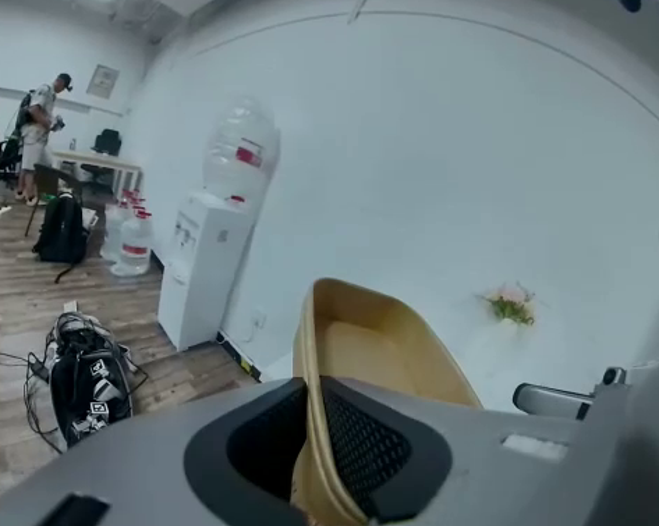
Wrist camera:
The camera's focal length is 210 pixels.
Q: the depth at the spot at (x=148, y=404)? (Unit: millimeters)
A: Somewhere near 625 millimeters.
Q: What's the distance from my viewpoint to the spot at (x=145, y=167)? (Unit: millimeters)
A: It's roughly 1790 millimeters from the lens.
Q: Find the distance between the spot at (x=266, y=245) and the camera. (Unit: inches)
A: I'd say 40.9 inches.
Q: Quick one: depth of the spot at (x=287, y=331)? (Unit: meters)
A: The camera is 0.992 meters from the spot at (x=287, y=331).
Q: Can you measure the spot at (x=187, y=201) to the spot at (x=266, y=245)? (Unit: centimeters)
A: approx 45.5 centimeters
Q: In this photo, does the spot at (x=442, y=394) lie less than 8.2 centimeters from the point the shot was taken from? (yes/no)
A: no
